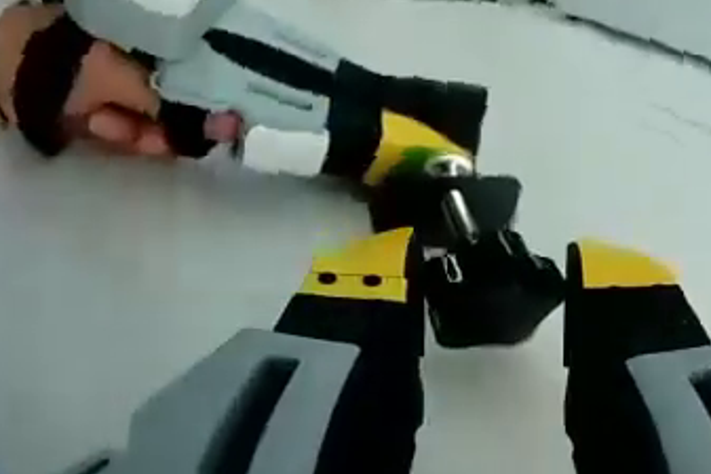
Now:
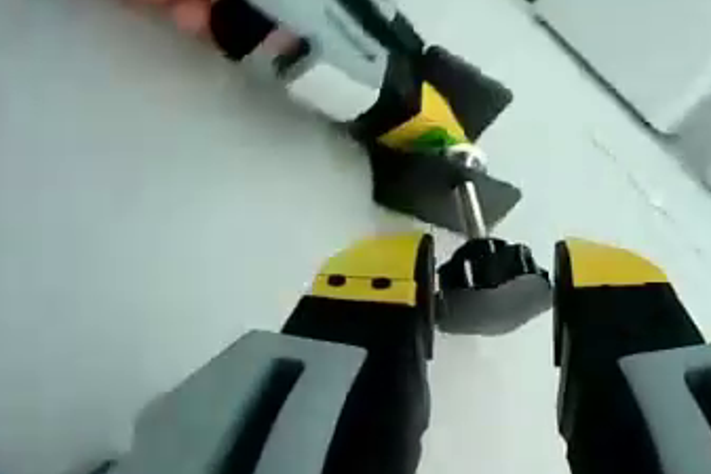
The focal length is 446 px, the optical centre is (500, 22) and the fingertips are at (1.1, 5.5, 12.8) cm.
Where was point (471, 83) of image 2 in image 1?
[433, 94]
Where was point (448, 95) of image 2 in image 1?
[415, 114]
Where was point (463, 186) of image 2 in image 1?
[448, 195]
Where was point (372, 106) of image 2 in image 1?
[328, 149]
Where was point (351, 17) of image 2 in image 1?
[278, 81]
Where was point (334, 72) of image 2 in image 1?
[267, 131]
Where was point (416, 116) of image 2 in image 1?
[381, 145]
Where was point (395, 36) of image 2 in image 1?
[339, 82]
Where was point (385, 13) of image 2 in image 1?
[325, 67]
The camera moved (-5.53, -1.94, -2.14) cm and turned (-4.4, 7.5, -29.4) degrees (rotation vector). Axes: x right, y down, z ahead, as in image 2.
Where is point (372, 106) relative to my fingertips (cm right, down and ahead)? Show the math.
Match in image 1: (328, 149)
Lens distortion: too large to triangulate
Estimated depth ≈ 17.2 cm
Right of the camera ≈ -5.2 cm
Down from the camera ≈ 3.4 cm
Offset = (right, down, depth) − fingertips = (-5.2, 3.4, 17.2) − (1.1, 5.5, 12.8) = (-6.3, -2.1, 4.4) cm
Between the fingers? no
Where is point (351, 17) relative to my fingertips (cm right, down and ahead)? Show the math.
Match in image 1: (278, 81)
Lens distortion: too large to triangulate
Estimated depth ≈ 16.5 cm
Right of the camera ≈ -5.7 cm
Down from the camera ≈ -0.2 cm
Offset = (right, down, depth) − fingertips = (-5.7, -0.2, 16.5) − (1.1, 5.5, 12.8) = (-6.8, -5.7, 3.7) cm
Between the fingers? no
